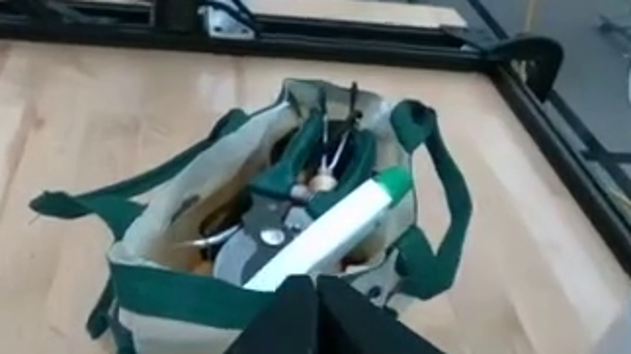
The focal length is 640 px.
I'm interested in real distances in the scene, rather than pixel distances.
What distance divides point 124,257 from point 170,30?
46.9 cm

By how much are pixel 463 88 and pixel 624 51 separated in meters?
2.64

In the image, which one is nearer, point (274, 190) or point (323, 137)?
point (274, 190)

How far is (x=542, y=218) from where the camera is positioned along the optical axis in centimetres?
56.6

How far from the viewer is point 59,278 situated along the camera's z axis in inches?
16.23

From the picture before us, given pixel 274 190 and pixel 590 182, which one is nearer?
pixel 274 190

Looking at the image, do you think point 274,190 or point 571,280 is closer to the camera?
point 274,190

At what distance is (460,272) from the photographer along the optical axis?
0.49 meters

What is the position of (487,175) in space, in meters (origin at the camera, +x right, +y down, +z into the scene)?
(0.156, -0.001, 0.603)

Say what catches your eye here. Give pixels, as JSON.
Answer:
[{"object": "garden tools", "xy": [307, 218]}]

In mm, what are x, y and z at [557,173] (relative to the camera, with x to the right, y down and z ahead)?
(225, -3, 624)

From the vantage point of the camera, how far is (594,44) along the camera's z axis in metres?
3.04

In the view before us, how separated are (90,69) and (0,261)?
0.893ft

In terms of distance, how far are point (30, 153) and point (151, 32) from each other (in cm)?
22.0

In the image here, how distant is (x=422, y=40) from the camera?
77.9 cm

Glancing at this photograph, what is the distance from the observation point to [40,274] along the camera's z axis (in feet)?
1.35

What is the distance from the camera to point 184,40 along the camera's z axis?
679mm

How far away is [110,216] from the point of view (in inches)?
10.27
